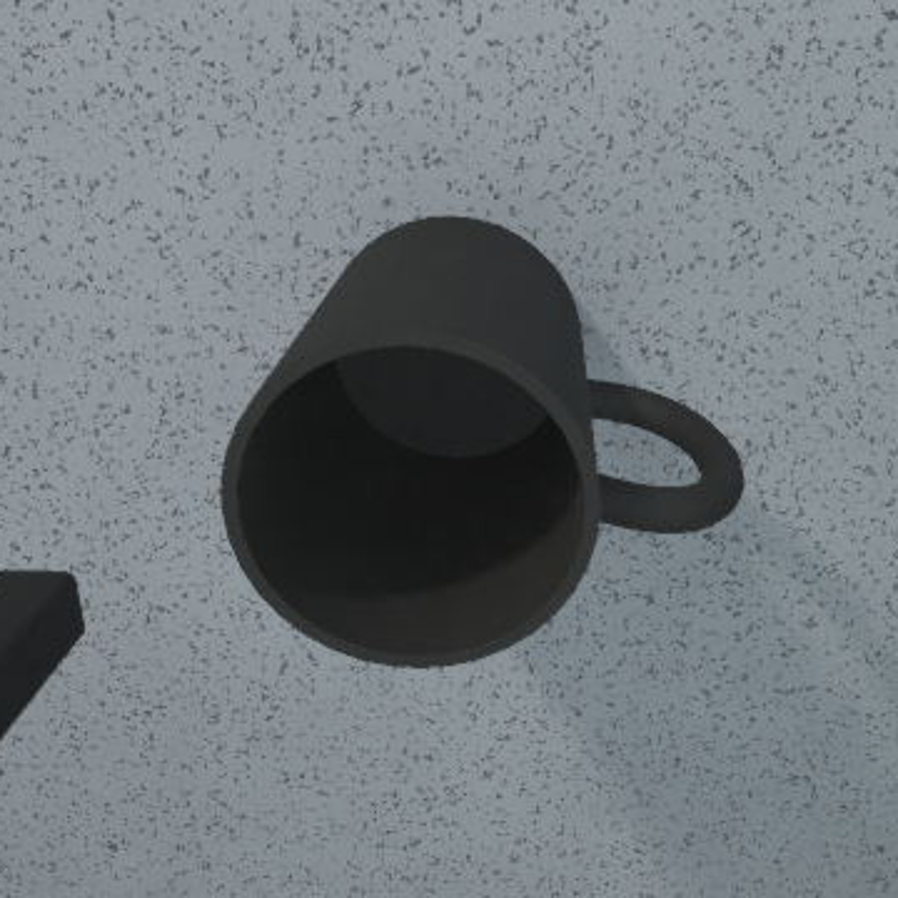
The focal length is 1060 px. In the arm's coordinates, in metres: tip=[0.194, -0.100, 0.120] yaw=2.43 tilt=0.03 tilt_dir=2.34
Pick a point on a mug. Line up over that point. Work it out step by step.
Mug: at (445, 455)
Spot straight below the gripper: (552, 247)
Offset right in the picture ≈ -0.029 m
Offset up in the picture ≈ -0.060 m
Picture right, in the arm's axes = (cos(yaw), sin(yaw)) = (cos(2.43), sin(2.43)) = (-0.757, 0.653)
Picture up, in the arm's axes = (-sin(yaw), cos(yaw)) = (-0.653, -0.757)
Move = offset right · picture right + offset up · picture up = -0.029 · (-0.757, 0.653) + (-0.060) · (-0.653, -0.757) = (0.061, 0.026) m
Target = tip + move = (0.194, -0.100) + (0.061, 0.026) = (0.255, -0.074) m
Length of the move = √(0.061² + 0.026²) = 0.066 m
Already lined up (within 0.02 m)? 0.066 ≥ 0.02, so no
